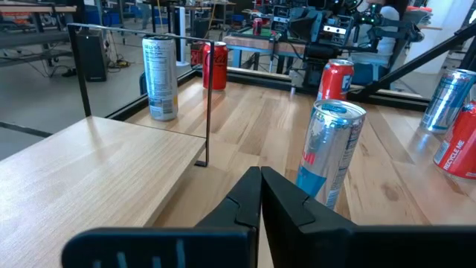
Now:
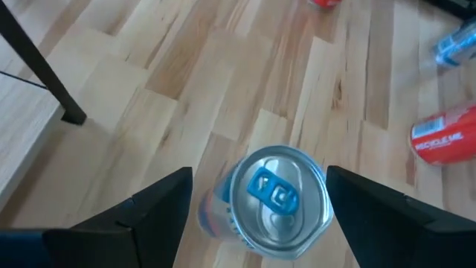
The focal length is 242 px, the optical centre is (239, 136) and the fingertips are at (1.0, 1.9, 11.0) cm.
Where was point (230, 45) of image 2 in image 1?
[283, 133]
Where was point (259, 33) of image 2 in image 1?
[298, 127]
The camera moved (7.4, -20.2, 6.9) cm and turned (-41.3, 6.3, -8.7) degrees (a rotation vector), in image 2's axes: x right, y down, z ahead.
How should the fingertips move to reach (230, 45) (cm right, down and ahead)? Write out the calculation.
Match in image 1: (283, 133)
Lens distortion: small
Without the rotation = (283, 133) rotated by (41.3, -6.3, 8.7) degrees = (281, -71)
Parallax in y = -71 - 45 = -116 px
Pixels from centre = -71 - 136 = -207 px
Depth = (focal length × move down - pixels from centre × move ahead) / parallax = (242 × (-20.2) - (-207) × 6.9) / (-116) = (-4888.4 - (-1428.3)) / (-116) = -3460.1 / (-116) = 29.8 cm
Right of the camera = (x - centre x) × depth / focal length = (230 - 239) × 29.8 / 242 = -1.1 cm
Down from the camera = (y - centre y) × depth / focal length = (45 - 136) × 29.8 / 242 = -11.2 cm
From the fingertips = (right, down, depth) - fingertips = (-1.1, -11.2, 29.8) - (1.0, 1.9, 11.0) = (-2.1, -13.1, 18.8) cm
Between the fingers? no
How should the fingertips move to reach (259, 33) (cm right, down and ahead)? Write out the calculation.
Match in image 1: (298, 127)
Lens distortion: small
Without the rotation = (298, 127) rotated by (41.3, -6.3, 8.7) degrees = (302, -77)
Parallax in y = -77 - 33 = -110 px
Pixels from centre = -77 - 136 = -213 px
Depth = (focal length × move down - pixels from centre × move ahead) / parallax = (242 × (-20.2) - (-213) × 6.9) / (-110) = (-4888.4 - (-1469.7)) / (-110) = -3418.7 / (-110) = 31.1 cm
Right of the camera = (x - centre x) × depth / focal length = (259 - 239) × 31.1 / 242 = 2.6 cm
Down from the camera = (y - centre y) × depth / focal length = (33 - 136) × 31.1 / 242 = -13.2 cm
From the fingertips = (right, down, depth) - fingertips = (2.6, -13.2, 31.1) - (1.0, 1.9, 11.0) = (1.6, -15.1, 20.1) cm
Between the fingers? no
